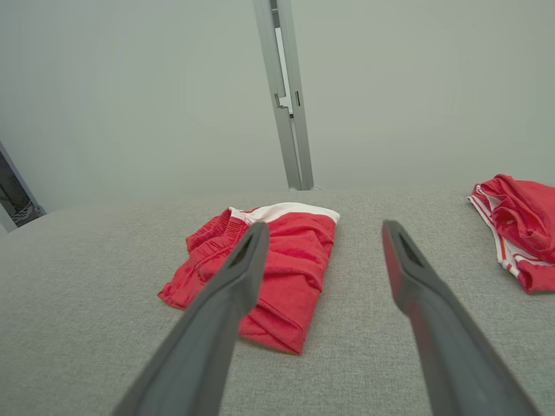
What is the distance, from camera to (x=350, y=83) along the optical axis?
66.0 centimetres

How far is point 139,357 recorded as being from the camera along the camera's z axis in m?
0.264

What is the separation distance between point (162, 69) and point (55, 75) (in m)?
0.341

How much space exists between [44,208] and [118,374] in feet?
3.837

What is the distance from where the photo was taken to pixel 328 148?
75.5 centimetres

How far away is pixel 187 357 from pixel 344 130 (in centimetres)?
71.9

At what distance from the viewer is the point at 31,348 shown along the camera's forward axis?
30.2 cm

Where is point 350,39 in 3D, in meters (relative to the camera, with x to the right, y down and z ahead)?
(0.161, -0.376, 0.617)

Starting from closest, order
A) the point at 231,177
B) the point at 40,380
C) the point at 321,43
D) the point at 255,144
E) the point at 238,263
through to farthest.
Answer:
the point at 238,263 < the point at 40,380 < the point at 321,43 < the point at 255,144 < the point at 231,177

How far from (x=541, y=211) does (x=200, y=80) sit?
29.81 inches

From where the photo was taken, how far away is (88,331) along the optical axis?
0.303 m

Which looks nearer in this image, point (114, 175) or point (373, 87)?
point (373, 87)

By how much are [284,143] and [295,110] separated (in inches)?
3.76

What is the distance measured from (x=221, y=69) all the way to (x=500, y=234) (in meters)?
0.694

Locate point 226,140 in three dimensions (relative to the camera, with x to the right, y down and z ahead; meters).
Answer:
(-0.140, -0.187, 0.821)

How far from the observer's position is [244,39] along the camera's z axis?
0.678 meters

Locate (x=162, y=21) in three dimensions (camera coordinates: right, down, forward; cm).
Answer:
(-27.5, -44.6, 70.9)

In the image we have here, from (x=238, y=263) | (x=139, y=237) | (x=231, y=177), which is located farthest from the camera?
(x=231, y=177)

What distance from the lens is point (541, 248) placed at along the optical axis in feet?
0.766

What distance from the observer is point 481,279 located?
0.829 ft

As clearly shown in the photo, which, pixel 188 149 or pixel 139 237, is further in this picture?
pixel 188 149

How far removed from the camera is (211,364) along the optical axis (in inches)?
2.56
